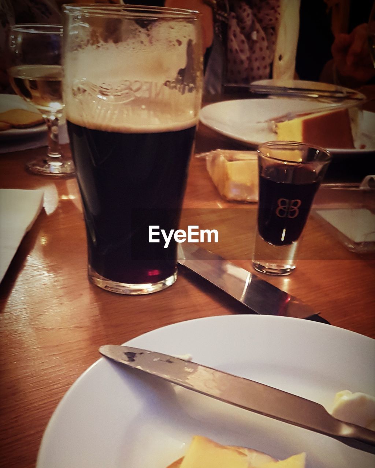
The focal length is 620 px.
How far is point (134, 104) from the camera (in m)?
0.35
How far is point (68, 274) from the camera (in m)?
0.39
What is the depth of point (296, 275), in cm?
40.7
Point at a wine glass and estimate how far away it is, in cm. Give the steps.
Position in the image: (41, 86)
Endpoints: (29, 24), (56, 174)
Apparent size = √((56 − 29)² + (174 − 24)²) = 152 px
Physical size ≈ 13.0 cm
Depth = focal length × physical size ÷ apparent size = 620 × 13.0 ÷ 152 = 53.0 cm
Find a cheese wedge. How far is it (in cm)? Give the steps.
Position in the image: (321, 129)
Endpoints: (276, 131), (353, 127)
Apparent size = √((353 − 276)² + (131 − 127)²) = 77 px
Physical size ≈ 7.1 cm
Depth = focal length × physical size ÷ apparent size = 620 × 7.1 ÷ 77 = 57.2 cm
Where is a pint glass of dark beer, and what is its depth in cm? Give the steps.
Position in the image: (131, 133)
Endpoints: (131, 7), (131, 292)
Apparent size = 292 − 7 = 285 px
Physical size ≈ 16.3 cm
Depth = focal length × physical size ÷ apparent size = 620 × 16.3 ÷ 285 = 35.5 cm
